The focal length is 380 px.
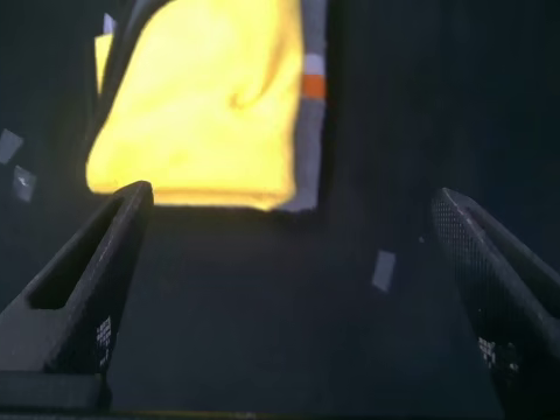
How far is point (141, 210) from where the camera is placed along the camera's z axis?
0.110m

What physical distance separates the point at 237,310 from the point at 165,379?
0.274 ft

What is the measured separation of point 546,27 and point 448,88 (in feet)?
0.312

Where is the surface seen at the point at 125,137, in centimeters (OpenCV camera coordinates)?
(-10.2, -4.8, 24.5)

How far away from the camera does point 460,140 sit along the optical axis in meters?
0.317

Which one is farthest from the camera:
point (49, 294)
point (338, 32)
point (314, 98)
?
point (338, 32)

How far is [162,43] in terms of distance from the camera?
0.248m

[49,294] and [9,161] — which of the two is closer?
[49,294]

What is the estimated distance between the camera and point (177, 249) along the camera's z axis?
12.38 inches

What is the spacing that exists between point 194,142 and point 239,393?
0.207 metres

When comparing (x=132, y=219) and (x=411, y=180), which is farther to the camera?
(x=411, y=180)

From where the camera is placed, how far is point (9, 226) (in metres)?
0.316

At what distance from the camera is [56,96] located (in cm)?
32.0

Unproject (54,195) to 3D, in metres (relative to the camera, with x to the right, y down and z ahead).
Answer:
(-0.196, -0.013, 0.317)

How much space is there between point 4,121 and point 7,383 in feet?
1.129

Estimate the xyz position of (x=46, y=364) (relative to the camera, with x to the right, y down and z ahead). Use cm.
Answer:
(-4.1, 2.7, 6.3)

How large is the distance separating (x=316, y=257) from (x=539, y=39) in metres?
0.256

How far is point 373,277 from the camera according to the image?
12.30 inches

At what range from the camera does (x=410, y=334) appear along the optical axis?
0.310 metres

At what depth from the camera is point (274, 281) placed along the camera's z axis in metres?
0.313

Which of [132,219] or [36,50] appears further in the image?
[36,50]

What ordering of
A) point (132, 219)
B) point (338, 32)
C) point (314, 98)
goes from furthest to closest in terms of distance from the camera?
1. point (338, 32)
2. point (314, 98)
3. point (132, 219)

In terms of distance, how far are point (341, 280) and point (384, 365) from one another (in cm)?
7.7
